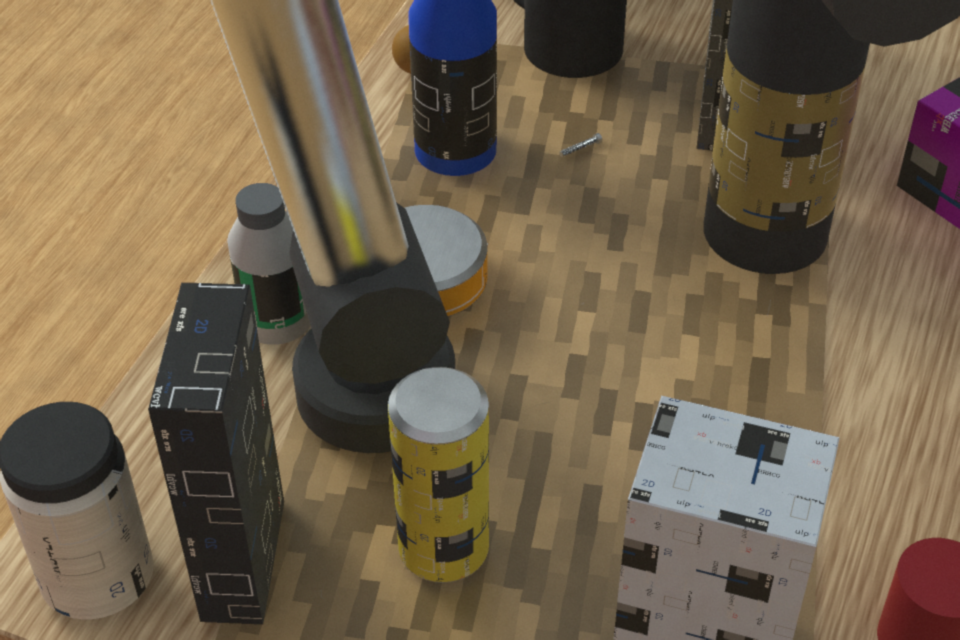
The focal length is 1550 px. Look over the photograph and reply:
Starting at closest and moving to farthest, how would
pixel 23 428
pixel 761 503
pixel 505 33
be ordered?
pixel 761 503 < pixel 23 428 < pixel 505 33

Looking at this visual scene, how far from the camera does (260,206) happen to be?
0.962 meters

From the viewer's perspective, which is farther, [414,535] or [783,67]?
[783,67]

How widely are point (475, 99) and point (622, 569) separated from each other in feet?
1.429

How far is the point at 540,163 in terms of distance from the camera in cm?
115.3

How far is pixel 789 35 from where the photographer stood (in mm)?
930

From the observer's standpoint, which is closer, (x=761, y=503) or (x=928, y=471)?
(x=761, y=503)

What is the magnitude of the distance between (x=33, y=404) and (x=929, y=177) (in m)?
1.387

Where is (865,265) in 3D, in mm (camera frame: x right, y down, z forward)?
(268, -38, 1078)

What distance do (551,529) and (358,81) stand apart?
29.4cm

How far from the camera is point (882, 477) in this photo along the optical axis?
0.949 m

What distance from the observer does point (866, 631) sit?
2.864 ft

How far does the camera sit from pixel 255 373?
826mm

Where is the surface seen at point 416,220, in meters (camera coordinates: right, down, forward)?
(-0.043, -0.068, 1.058)

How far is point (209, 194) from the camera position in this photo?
240.8 centimetres

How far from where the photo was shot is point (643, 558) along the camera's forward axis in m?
0.761

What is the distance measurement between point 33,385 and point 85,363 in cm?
7.6

